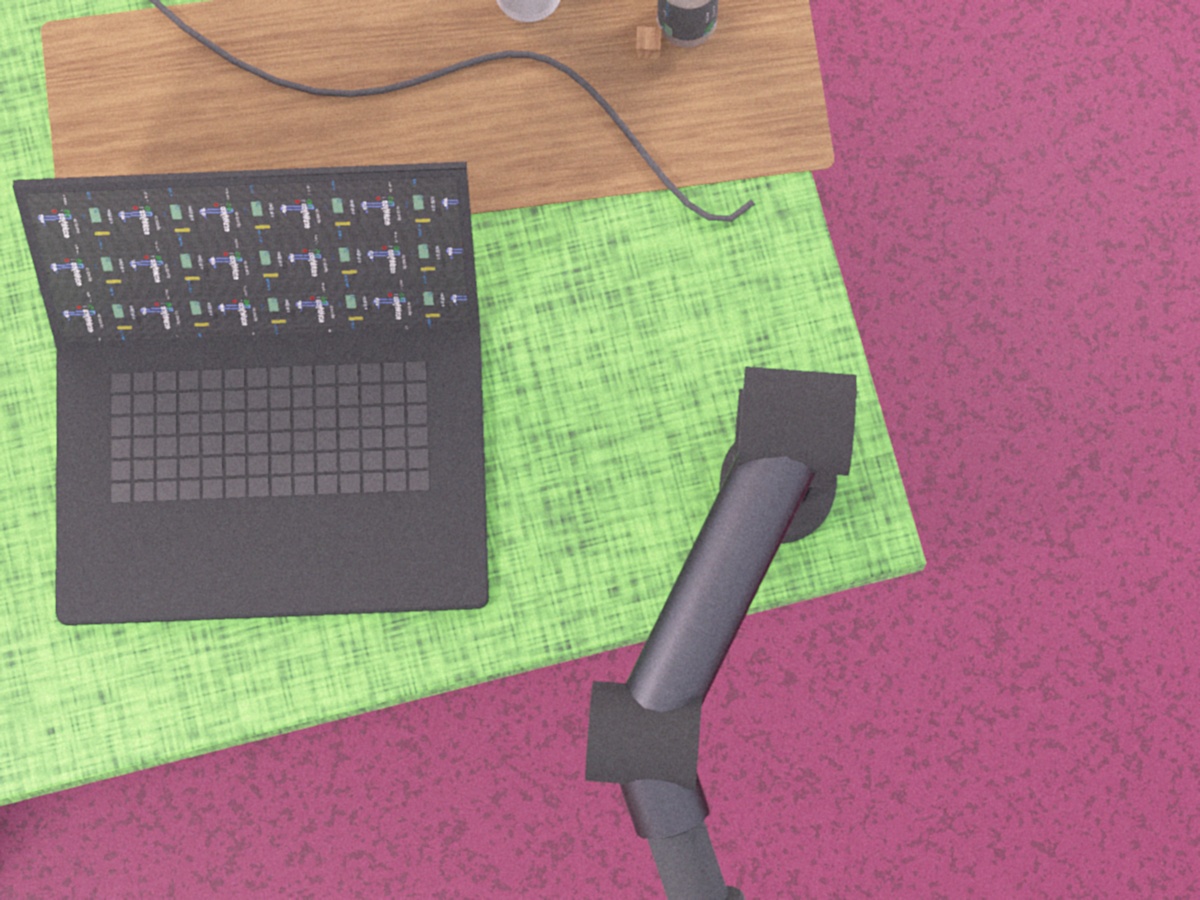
Q: Which is the more distant of the surface at (850,348) and the surface at (861,649)?
A: the surface at (861,649)
Q: What's the range from the camera to the laptop at (263,392)? Roughly is fine.
A: 9 ft
Q: Checking: how far is the surface at (835,410) from my camera right now? Roughly is fine.
A: 8 ft
Q: What is the Euclidean distance between the laptop at (263,392) and the surface at (835,410)? Roughly is fine.
A: 2 ft
